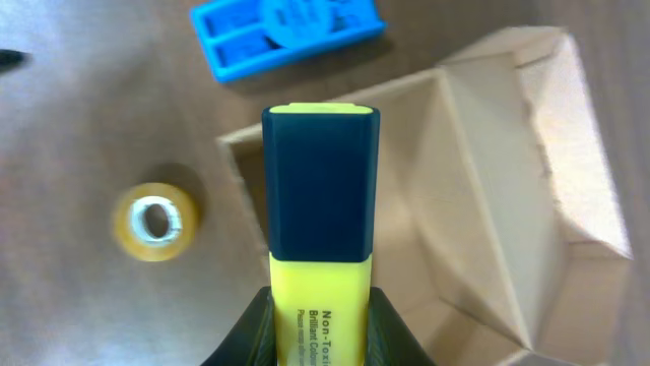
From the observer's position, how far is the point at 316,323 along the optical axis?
0.080 metres

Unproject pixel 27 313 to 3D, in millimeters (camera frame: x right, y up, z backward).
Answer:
(-212, -95, -235)

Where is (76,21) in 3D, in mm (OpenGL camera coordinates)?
(-183, 119, -243)

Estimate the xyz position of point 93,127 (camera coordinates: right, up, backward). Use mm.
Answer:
(-171, 41, -245)

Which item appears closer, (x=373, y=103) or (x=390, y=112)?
(x=373, y=103)

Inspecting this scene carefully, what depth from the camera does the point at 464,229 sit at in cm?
22.7

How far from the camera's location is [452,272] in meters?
0.264

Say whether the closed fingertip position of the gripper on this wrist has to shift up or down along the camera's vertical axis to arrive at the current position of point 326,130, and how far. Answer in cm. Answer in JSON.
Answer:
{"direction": "up", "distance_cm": 4.5}

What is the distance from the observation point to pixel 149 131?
254 mm

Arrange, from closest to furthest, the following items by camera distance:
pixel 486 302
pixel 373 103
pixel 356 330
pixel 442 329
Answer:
pixel 356 330 < pixel 373 103 < pixel 486 302 < pixel 442 329

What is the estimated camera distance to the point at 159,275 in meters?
0.255

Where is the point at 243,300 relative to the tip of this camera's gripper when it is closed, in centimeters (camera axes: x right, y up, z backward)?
(-6.4, -6.2, -17.4)

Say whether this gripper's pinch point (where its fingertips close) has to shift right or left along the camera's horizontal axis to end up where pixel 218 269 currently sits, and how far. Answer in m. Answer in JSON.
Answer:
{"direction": "left", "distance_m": 0.083}

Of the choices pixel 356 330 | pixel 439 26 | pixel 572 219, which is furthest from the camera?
pixel 439 26

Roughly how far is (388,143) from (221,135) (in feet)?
0.458

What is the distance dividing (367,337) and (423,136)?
17.9 centimetres

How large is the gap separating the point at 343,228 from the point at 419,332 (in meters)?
0.232

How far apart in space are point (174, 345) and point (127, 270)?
69 millimetres

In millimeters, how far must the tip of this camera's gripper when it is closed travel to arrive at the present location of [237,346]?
37

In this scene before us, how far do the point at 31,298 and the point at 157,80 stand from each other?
0.183 m

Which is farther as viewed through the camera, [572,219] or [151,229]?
[572,219]

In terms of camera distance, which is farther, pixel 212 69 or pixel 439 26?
pixel 439 26

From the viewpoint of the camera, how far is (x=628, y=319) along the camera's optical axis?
35.9cm

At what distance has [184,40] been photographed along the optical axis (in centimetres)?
26.0

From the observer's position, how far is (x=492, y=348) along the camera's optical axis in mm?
217

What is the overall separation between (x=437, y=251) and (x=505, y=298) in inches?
2.79

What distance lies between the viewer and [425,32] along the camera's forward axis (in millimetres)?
307
